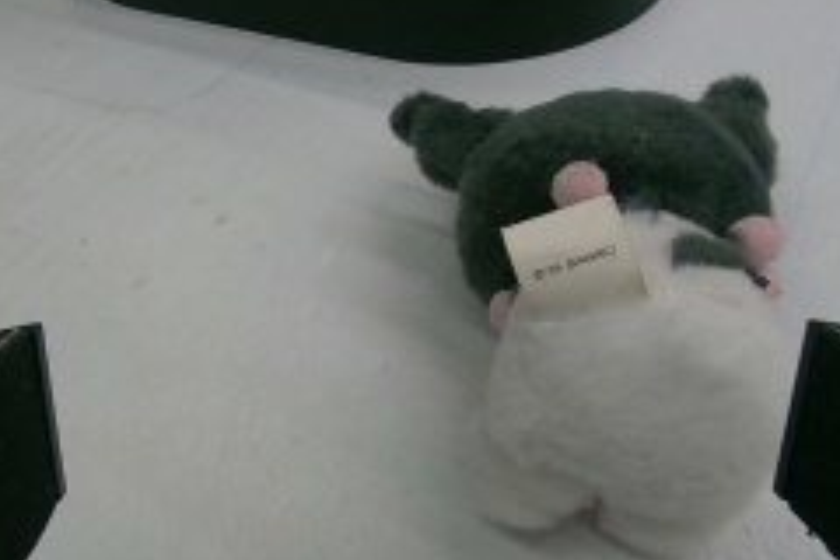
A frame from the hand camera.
1. Looking at the paper tag at x=568, y=250, how wide is it?
17 millimetres
2. Camera distance of the paper tag at x=568, y=250?
116 millimetres
3. Which is nearer to us in this shot, the small plush toy at x=628, y=425 or the plush mouse at x=684, y=152?
the small plush toy
